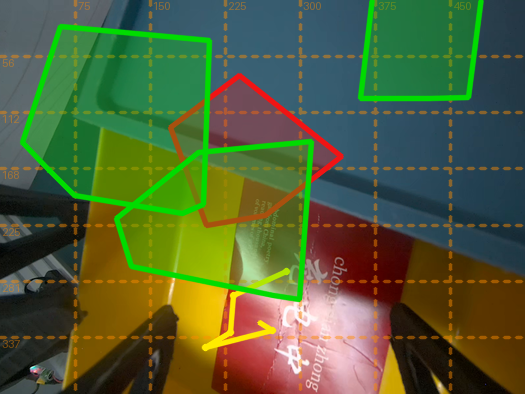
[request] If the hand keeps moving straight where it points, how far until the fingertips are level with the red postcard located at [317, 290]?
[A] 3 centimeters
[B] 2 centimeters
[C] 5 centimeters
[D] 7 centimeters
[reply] A
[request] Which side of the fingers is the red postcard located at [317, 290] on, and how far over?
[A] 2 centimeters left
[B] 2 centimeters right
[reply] B
